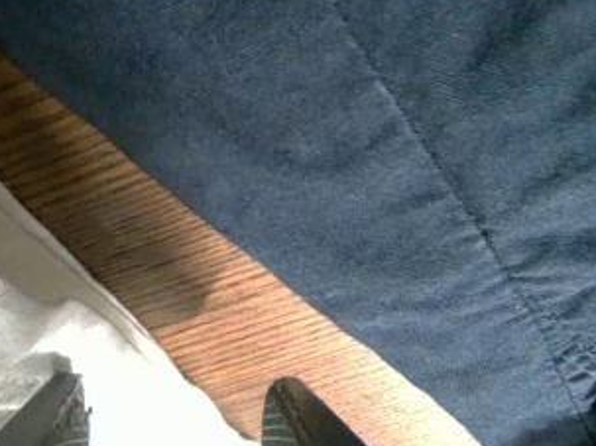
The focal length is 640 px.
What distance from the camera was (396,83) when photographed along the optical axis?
6.8 centimetres

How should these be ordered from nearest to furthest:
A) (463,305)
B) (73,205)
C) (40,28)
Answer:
(40,28), (73,205), (463,305)

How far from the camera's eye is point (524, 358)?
0.122 m

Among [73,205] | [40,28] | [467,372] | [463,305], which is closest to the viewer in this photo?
[40,28]

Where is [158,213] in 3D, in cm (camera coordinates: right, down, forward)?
(-1.9, -0.1, 8.6)

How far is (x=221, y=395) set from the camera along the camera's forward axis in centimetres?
12.5

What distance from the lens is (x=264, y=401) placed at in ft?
0.427

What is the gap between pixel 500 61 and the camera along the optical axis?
2.69 inches

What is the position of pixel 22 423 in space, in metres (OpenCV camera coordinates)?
(-0.032, 0.024, 0.072)

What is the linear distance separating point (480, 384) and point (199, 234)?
0.067m

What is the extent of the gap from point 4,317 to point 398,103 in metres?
0.056

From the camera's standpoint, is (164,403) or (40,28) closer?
(40,28)

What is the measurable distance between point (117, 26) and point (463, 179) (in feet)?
0.146

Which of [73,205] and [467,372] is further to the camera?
[467,372]

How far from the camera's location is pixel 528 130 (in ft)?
0.247

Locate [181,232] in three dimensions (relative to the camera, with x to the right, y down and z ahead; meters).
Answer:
(-0.017, 0.001, 0.090)

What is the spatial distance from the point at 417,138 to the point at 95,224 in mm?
43

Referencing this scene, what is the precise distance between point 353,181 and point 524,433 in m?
0.097

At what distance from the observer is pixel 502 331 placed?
113mm

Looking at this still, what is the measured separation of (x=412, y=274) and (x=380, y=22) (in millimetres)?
43

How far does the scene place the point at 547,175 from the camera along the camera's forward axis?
0.081m

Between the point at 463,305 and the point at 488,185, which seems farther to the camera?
the point at 463,305

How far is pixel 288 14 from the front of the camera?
60 millimetres
